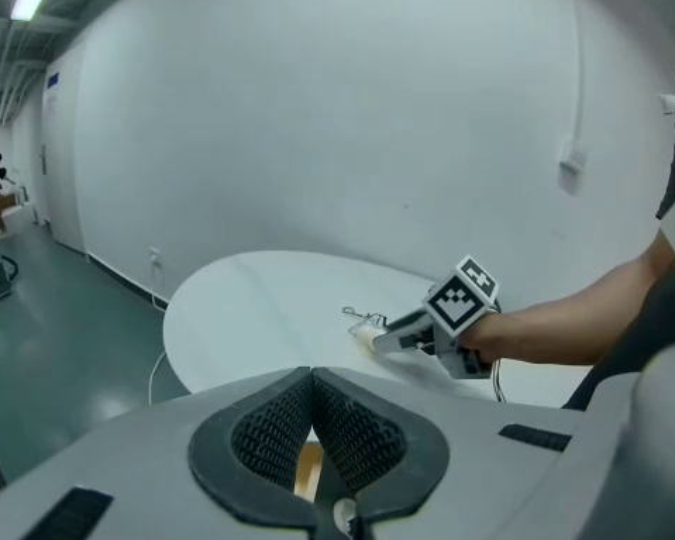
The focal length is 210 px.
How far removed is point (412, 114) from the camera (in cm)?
56.4

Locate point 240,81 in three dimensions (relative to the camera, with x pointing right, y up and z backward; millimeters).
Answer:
(-335, 706, -576)

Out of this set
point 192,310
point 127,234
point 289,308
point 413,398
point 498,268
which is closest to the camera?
point 413,398

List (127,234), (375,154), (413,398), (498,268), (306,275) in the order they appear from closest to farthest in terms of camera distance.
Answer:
1. (413,398)
2. (306,275)
3. (375,154)
4. (498,268)
5. (127,234)

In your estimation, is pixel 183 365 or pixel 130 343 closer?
pixel 183 365

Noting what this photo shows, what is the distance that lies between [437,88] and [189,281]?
2.877ft

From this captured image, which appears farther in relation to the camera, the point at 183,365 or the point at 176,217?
the point at 176,217

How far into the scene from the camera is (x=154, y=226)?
0.91m

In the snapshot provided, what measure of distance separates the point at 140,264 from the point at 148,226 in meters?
0.34

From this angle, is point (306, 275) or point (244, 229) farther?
point (244, 229)

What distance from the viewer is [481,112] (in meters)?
0.52

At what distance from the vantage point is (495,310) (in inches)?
10.72

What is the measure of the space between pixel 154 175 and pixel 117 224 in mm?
612

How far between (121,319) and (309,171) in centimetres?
148.3

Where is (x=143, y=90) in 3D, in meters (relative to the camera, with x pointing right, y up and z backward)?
(-0.951, 0.927, -0.606)

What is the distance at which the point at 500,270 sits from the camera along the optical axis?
0.70 meters

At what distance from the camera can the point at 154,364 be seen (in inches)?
32.74

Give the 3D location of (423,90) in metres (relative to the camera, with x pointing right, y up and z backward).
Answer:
(0.282, 0.541, -0.526)

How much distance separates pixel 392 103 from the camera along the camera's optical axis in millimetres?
558

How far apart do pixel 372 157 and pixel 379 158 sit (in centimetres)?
2.3

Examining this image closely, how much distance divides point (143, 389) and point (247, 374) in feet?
3.28

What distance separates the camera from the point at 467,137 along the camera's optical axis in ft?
1.84

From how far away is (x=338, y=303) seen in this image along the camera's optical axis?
1.612 ft
